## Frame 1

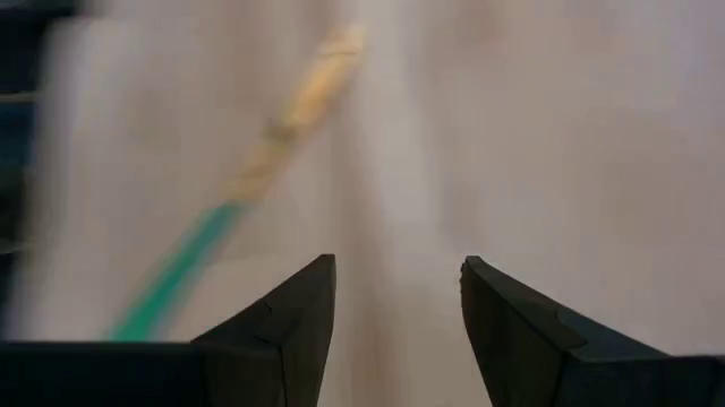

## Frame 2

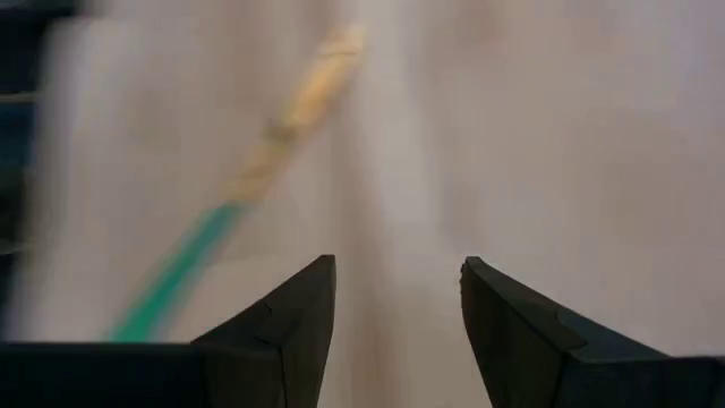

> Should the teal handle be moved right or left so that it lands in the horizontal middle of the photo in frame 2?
Right.
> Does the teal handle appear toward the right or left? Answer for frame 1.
Left.
